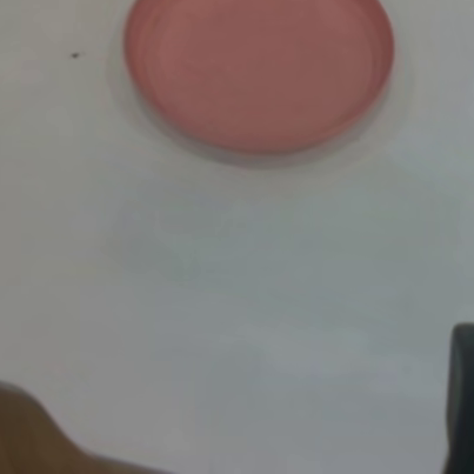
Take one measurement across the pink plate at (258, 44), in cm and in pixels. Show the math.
Physical size: about 20.4 cm
Opposite edges: (125, 49), (393, 49)
Apparent size = 393 - 125 = 268 px
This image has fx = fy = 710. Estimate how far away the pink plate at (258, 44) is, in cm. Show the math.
Distance from the camera = focal length * physical size / apparent size = 710 * 20.4 / 268 = 54.0 cm
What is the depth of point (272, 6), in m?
0.58
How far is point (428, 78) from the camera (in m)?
0.56
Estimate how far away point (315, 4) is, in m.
0.59
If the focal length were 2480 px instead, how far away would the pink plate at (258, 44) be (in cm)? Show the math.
Distance from the camera = focal length * physical size / apparent size = 2480 * 20.4 / 268 = 188.8 cm
